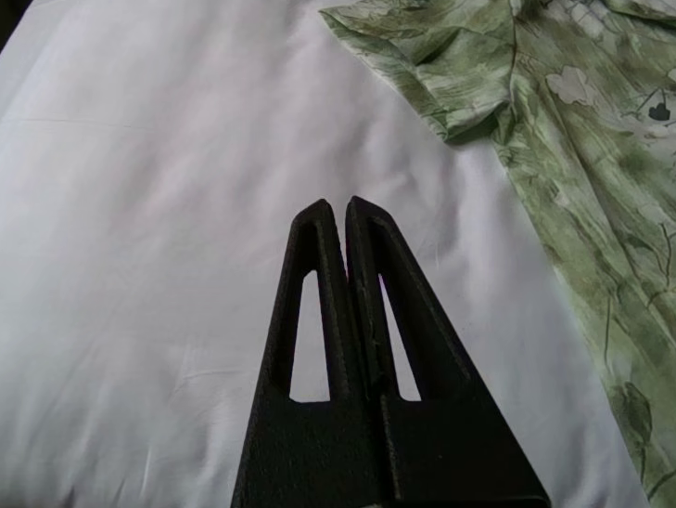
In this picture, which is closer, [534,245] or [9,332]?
[9,332]

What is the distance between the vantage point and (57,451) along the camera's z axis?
258 millimetres

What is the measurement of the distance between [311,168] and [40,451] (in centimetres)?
22.1

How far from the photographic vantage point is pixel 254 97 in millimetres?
411

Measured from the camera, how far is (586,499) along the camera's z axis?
306 mm

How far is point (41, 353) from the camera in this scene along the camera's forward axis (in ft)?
0.90

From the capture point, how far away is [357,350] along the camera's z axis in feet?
0.31

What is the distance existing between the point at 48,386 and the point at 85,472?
1.71 inches

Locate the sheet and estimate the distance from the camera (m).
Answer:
[157,184], 0.345 m

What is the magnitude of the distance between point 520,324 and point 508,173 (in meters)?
0.11

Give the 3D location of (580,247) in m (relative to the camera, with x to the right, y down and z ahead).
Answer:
(0.140, -0.004, 0.361)

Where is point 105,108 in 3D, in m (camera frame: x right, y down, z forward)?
(-0.150, -0.094, 0.374)

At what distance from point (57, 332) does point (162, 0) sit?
0.30 meters

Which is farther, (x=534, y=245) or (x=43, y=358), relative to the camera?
(x=534, y=245)

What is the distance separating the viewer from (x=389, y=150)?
1.330ft

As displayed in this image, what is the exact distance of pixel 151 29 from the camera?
436 mm

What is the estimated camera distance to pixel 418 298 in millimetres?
105

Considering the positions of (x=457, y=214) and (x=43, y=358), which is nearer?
(x=43, y=358)
